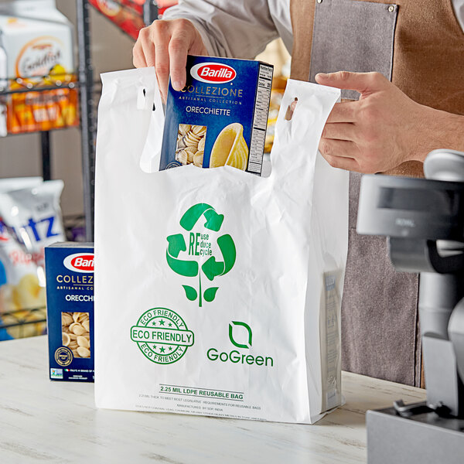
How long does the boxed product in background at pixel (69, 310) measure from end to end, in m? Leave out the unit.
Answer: 0.19
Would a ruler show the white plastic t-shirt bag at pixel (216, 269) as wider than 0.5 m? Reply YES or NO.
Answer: NO
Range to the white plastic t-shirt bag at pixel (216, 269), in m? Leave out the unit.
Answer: 1.45
